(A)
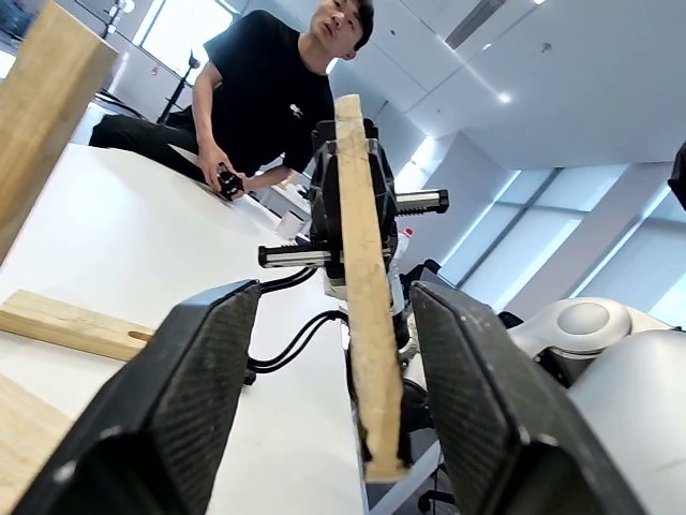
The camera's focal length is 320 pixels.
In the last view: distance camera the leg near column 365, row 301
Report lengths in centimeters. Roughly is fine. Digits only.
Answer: 10
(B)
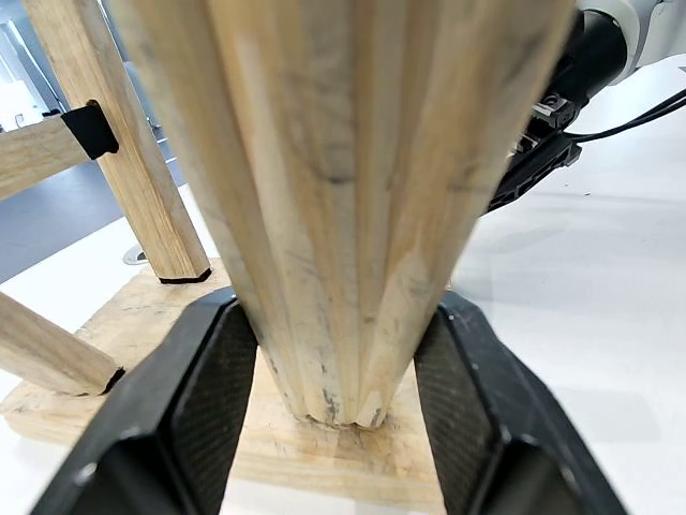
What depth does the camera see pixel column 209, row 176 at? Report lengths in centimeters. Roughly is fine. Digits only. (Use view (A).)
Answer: 105
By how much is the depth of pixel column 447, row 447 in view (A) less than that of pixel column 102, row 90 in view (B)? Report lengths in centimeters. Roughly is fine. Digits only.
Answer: 10
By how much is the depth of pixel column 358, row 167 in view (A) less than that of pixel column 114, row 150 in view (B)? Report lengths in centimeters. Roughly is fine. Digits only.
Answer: 5
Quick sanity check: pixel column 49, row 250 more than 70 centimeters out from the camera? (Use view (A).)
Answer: no
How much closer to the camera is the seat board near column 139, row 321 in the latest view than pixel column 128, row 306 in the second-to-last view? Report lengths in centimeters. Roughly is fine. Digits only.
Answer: 17
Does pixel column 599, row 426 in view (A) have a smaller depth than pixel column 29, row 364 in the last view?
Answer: no
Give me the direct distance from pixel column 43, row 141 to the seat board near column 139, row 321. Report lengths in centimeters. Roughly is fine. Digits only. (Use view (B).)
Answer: 11
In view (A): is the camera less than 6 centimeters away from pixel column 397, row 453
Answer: no
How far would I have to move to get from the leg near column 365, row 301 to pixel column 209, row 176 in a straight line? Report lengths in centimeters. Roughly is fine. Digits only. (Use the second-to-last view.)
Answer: 110
